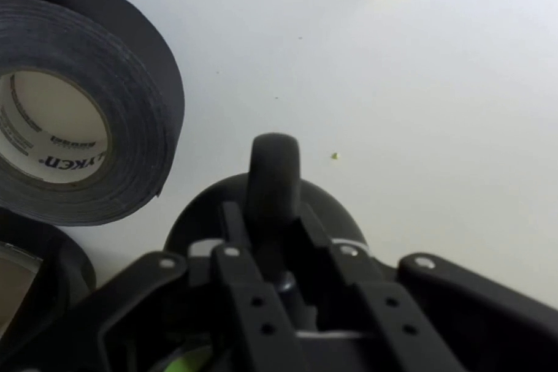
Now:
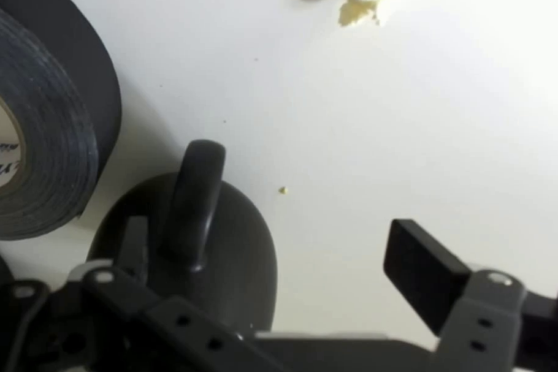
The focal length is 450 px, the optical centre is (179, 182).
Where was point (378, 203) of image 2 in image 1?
[426, 157]
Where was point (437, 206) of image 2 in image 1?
[482, 154]
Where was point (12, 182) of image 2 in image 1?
[100, 171]
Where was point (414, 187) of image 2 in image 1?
[458, 138]
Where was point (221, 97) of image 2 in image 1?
[272, 76]
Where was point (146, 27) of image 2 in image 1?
[203, 23]
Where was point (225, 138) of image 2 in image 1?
[278, 113]
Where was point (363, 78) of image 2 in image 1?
[398, 41]
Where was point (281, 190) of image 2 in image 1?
[333, 156]
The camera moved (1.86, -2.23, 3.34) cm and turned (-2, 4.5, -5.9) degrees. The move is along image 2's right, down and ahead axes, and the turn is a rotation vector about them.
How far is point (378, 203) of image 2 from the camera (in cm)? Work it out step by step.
Same point in image 1: (426, 157)
Lens distortion: small
With the camera's turn undone = (426, 157) rotated by (2, -4.5, 5.9) degrees = (384, 165)
Shift in y = 165 - 203 = -38 px
Pixels from centre = 165 - 182 = -17 px
Depth = (focal length * move down - pixels from centre * move ahead) / shift = (450 * (-2.23) - (-17) * 3.34) / (-38) = (-1003.5 - (-56.78)) / (-38) = -946.72 / (-38) = 24.9 cm
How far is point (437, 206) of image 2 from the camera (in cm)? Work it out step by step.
Same point in image 1: (482, 154)
Lens distortion: small
With the camera's turn undone = (482, 154) rotated by (2, -4.5, 5.9) degrees = (436, 168)
Shift in y = 168 - 206 = -38 px
Pixels from centre = 168 - 182 = -14 px
Depth = (focal length * move down - pixels from centre * move ahead) / shift = (450 * (-2.23) - (-14) * 3.34) / (-38) = (-1003.5 - (-46.76)) / (-38) = -956.74 / (-38) = 25.2 cm
